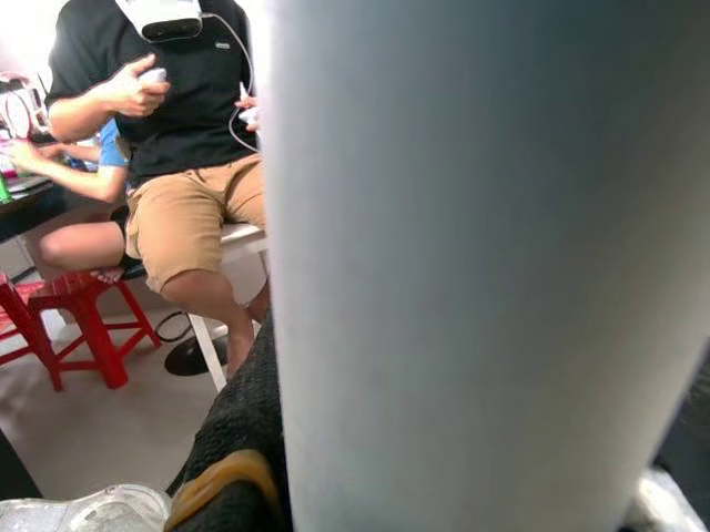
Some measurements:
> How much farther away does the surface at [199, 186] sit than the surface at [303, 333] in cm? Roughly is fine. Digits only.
95
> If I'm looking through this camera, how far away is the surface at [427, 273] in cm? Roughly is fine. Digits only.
5
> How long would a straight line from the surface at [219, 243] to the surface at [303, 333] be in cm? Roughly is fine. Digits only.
97
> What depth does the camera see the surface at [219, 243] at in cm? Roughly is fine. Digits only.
98
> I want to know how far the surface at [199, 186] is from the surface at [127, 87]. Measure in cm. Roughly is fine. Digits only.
24
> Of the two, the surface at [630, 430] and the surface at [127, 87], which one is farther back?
surface at [127, 87]
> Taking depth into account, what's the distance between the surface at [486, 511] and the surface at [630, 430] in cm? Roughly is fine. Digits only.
2
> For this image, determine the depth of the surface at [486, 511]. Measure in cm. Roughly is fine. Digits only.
6
